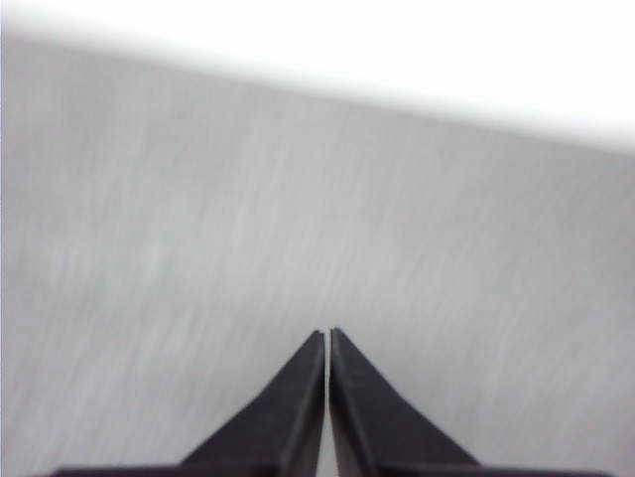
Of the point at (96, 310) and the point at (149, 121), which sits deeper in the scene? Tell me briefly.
That would be the point at (149, 121).
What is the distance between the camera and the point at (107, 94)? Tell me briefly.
Roughly 58.9 cm.
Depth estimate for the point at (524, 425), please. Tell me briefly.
The point at (524, 425) sits about 35.9 cm away.
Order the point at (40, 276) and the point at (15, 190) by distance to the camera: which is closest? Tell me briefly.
That's the point at (40, 276).
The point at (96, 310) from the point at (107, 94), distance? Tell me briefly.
Approximately 32.4 cm.
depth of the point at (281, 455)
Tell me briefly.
6.9 cm from the camera.
